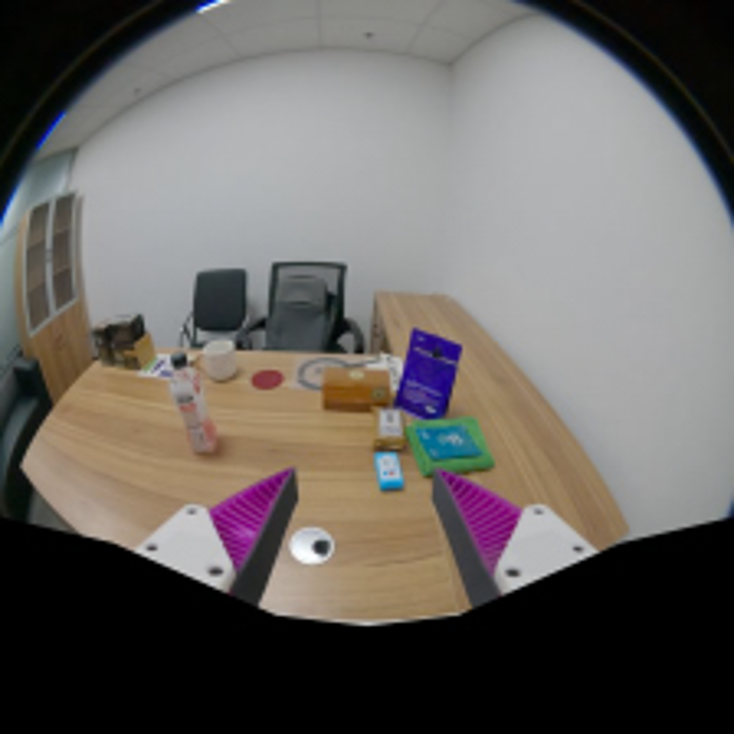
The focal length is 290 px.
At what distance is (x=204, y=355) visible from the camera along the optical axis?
662 mm

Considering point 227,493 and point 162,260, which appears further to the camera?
point 162,260

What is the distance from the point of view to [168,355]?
80.1cm

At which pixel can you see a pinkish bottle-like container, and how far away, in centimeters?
[201,427], 45.7 centimeters

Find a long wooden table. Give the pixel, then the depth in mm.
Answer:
(198, 483), 424 mm

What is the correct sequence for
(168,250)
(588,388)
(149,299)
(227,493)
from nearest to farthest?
1. (227,493)
2. (588,388)
3. (168,250)
4. (149,299)

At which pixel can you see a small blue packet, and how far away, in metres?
[388, 470], 0.485 metres

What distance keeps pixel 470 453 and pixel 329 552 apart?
31.7 centimetres

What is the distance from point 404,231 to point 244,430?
1644mm

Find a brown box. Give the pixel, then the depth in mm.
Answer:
(352, 388), 625 mm

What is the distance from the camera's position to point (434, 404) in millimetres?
628

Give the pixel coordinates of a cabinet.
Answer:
(57, 289)

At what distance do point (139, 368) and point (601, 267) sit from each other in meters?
1.396

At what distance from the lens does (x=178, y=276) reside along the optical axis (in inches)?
67.34

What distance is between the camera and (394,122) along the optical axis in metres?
1.343

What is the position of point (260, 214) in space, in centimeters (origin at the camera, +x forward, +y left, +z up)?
(159.3, 70.0, 99.2)

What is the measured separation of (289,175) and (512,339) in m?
1.609

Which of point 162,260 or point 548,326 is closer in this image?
point 548,326

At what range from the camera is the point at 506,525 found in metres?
0.090

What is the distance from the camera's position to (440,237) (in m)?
1.757

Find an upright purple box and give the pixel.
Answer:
(430,371)

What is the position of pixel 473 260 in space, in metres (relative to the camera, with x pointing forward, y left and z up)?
(1.319, -0.539, 0.537)

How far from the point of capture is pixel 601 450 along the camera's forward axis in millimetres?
533
